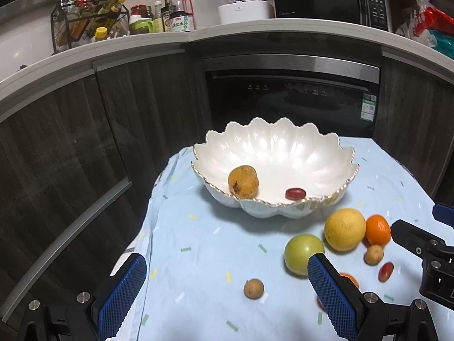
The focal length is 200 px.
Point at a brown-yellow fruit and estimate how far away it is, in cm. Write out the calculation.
Location: (243, 181)
Opposite edges: (228, 182), (258, 182)
Size in pixels = 258 - 228 = 30 px
Physical size ≈ 4.7 cm
Distance = focal length * physical size / size in pixels = 200 * 4.7 / 30 = 31.3 cm
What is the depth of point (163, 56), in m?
0.498
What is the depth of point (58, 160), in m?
0.329
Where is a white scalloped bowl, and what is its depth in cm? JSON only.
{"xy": [295, 151], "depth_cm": 40.7}
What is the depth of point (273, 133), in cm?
42.3
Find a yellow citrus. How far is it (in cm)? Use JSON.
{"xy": [345, 229], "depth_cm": 20.9}
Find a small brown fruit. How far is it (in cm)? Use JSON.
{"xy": [253, 288], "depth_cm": 19.4}
